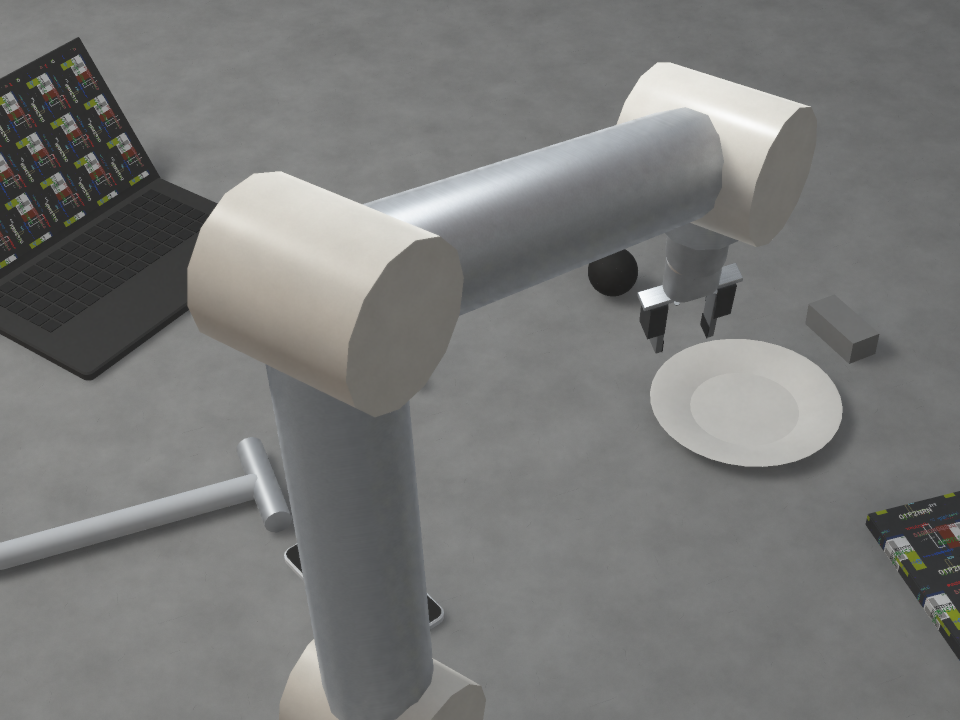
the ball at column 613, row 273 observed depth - 1.63 m
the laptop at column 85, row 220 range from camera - 1.78 m
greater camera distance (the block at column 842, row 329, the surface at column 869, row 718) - The block at column 842, row 329
